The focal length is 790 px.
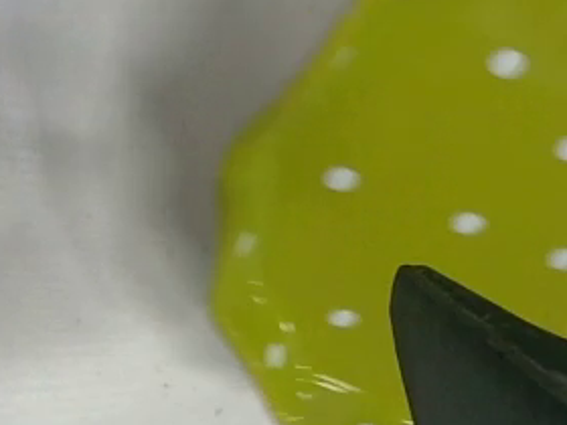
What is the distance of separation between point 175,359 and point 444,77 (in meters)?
0.137

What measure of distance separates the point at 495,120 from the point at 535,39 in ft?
0.070

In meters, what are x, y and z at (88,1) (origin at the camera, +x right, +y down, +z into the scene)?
(-0.049, -0.053, 0.192)

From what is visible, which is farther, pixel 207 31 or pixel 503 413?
pixel 207 31

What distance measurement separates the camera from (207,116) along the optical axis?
0.776 feet

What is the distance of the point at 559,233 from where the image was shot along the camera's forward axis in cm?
21.7

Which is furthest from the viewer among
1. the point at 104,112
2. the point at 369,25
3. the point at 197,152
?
the point at 197,152

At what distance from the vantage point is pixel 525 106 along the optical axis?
199 mm

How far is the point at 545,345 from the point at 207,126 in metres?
0.150

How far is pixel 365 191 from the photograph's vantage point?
20.4 centimetres

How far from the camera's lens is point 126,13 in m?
0.202

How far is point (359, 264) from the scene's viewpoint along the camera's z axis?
212 mm

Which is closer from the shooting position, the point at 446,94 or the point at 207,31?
the point at 446,94

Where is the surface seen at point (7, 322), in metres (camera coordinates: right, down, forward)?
(-0.077, 0.031, 0.215)

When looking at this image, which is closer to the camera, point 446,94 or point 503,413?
point 503,413

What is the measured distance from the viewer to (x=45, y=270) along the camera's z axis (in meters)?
0.217

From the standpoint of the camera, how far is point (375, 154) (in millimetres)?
200

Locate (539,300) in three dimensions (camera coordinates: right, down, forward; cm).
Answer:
(6.9, 2.4, 22.6)

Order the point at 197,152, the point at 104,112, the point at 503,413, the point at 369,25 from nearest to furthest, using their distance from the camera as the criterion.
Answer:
the point at 503,413, the point at 369,25, the point at 104,112, the point at 197,152

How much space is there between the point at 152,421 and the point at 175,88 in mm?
123

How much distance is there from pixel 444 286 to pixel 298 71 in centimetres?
13.8

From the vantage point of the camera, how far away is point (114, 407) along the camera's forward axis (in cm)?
26.1
